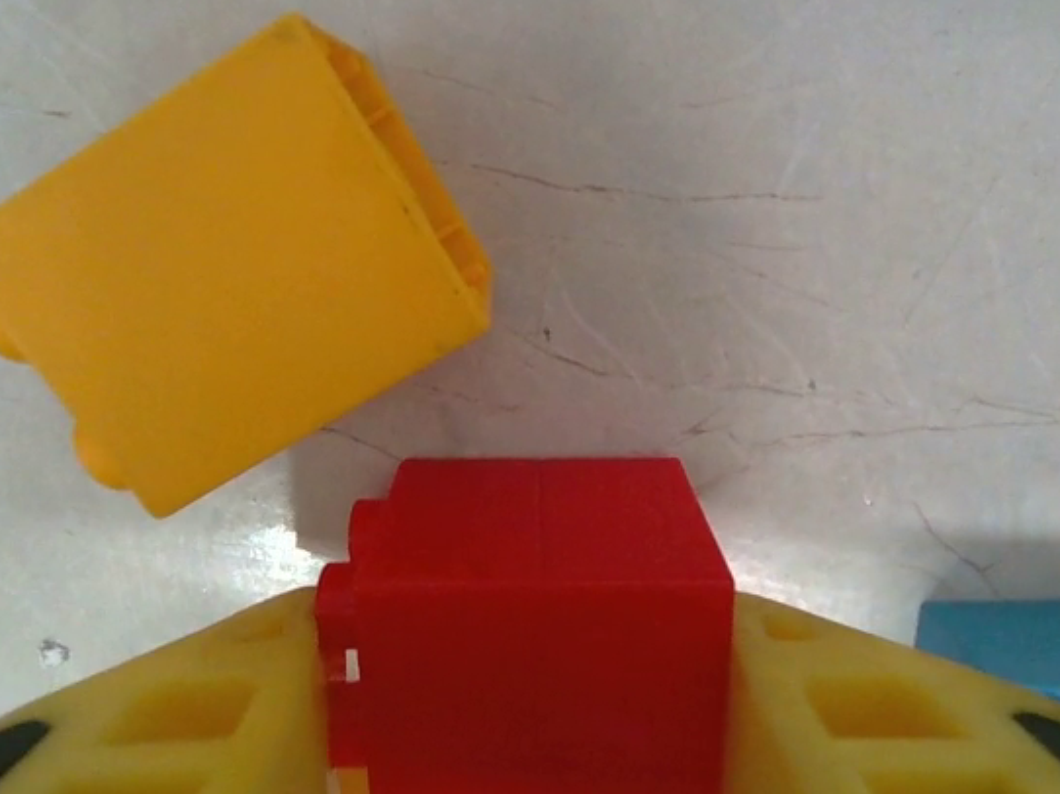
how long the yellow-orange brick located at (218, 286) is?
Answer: Around 4.8 centimeters long.
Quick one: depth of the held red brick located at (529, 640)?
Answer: Somewhere near 7.7 centimeters.
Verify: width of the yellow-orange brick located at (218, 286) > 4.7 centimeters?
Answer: no
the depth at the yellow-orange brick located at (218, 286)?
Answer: Depth: 6.8 centimeters.
